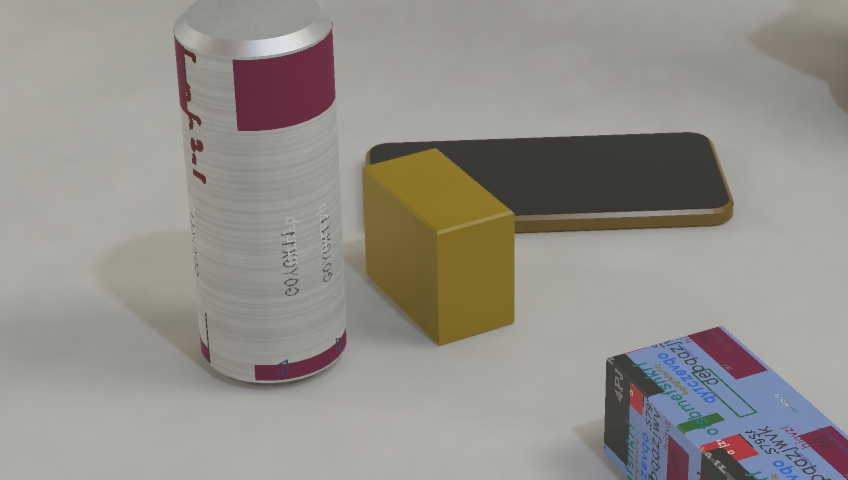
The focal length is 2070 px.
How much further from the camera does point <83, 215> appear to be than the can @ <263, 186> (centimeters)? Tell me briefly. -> by 15.7 centimeters
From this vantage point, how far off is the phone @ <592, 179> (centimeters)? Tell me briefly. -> It's 85.0 centimeters away.
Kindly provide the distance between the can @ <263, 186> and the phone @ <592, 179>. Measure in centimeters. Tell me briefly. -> Around 20.0 centimeters, point to point.
